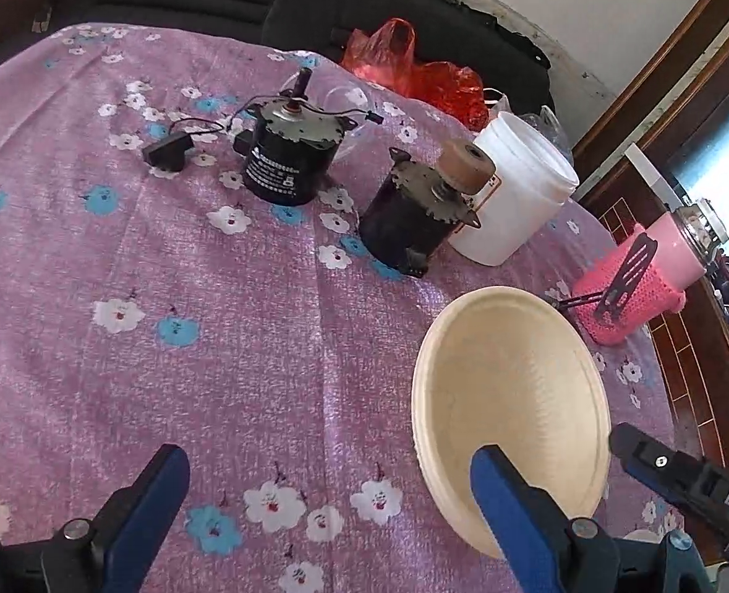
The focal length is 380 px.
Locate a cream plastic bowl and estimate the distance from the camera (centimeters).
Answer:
(511, 402), 22.4 centimeters

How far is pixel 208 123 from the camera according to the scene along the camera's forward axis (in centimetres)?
27.0

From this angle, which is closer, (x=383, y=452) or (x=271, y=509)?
(x=271, y=509)

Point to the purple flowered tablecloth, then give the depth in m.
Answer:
(146, 272), 0.179 m

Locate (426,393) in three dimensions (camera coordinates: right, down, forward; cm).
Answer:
(2.6, 4.0, 15.4)

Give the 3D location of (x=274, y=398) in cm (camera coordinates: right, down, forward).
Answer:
(-4.2, 4.8, 17.2)

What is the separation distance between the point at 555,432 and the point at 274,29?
1.21m

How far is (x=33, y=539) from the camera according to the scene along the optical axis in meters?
0.09

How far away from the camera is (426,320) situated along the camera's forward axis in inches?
9.58

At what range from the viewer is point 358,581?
13.8cm

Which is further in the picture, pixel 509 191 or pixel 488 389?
pixel 509 191

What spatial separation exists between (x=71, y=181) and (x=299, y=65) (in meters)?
0.30

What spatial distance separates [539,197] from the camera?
0.25m

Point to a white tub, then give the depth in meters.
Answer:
[517,191], 0.251 meters

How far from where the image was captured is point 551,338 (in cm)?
21.8

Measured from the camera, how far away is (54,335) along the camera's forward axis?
137mm

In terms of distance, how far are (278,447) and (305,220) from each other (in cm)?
14.9

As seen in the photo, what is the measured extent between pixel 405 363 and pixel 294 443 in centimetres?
8.1

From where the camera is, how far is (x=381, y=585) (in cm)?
14.2

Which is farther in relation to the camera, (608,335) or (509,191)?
(608,335)
